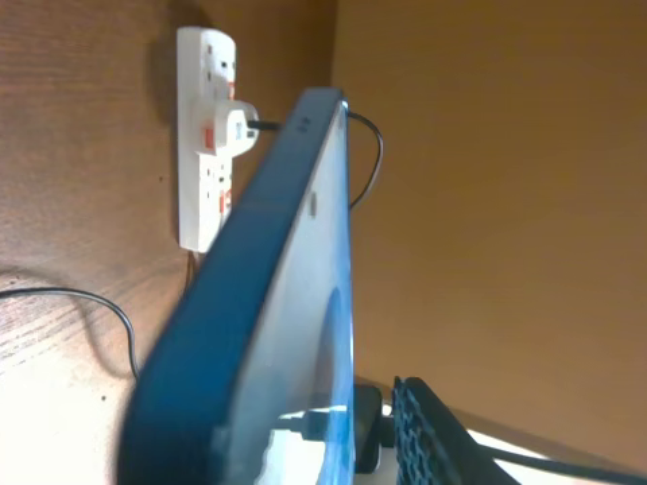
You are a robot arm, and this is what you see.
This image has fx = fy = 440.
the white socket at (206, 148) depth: 39 centimeters.
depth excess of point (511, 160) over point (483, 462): 61 centimeters.
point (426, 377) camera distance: 84 centimeters.
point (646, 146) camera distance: 60 centimeters.
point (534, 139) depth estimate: 65 centimeters.
